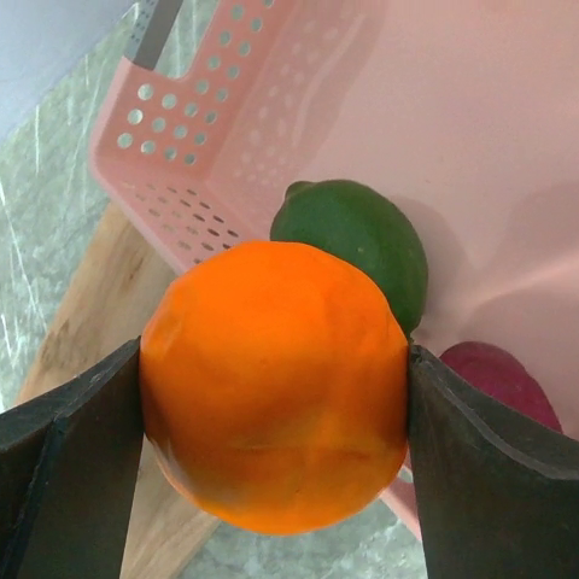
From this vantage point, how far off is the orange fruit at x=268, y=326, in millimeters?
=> Somewhere near 118 millimeters.
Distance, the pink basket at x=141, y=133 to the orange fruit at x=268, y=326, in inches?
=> It's about 8.6 inches.
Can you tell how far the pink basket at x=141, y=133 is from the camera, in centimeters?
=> Around 29.5 centimeters.
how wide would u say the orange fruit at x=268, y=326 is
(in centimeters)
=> About 6.5 centimeters, judging by the image.
